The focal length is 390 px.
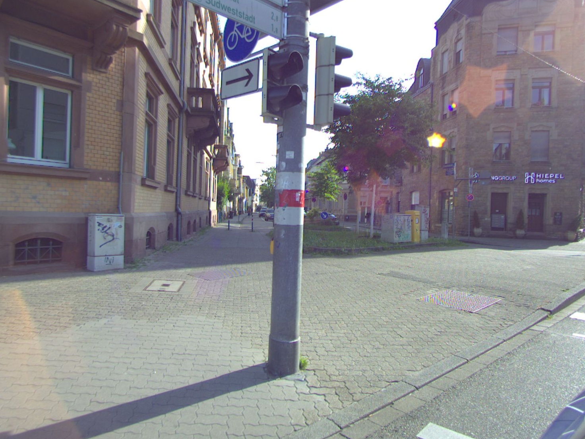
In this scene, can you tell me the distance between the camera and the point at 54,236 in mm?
6973

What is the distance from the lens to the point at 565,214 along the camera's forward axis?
1082 inches

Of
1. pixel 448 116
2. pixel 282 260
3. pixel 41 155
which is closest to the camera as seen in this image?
pixel 41 155

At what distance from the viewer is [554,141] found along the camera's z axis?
27574mm

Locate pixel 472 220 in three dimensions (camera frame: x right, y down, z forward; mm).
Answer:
(12496, 57, 28673)

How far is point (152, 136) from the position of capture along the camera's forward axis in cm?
1027

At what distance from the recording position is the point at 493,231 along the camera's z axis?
94.3ft

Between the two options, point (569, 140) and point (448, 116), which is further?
point (448, 116)

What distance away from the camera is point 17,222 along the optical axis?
6443mm

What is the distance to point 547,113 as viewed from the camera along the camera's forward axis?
27.6 meters

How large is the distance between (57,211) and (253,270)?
3.91 metres

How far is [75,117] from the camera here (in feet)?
23.8

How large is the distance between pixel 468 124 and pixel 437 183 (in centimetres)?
555

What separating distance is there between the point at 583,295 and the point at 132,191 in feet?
29.6

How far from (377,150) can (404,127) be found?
1.77 m

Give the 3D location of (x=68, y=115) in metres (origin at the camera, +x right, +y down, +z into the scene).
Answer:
(-4.36, -1.96, 7.34)

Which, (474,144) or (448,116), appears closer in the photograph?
(474,144)

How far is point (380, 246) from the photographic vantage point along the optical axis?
12.9m

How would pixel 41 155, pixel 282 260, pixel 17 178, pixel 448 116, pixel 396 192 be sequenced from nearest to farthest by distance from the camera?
pixel 17 178, pixel 41 155, pixel 282 260, pixel 448 116, pixel 396 192

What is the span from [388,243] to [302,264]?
5451 mm

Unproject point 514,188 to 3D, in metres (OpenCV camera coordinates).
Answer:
(15.03, -2.07, 28.16)

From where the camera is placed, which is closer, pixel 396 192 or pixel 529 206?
pixel 529 206

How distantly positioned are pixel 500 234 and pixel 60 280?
92.8 feet
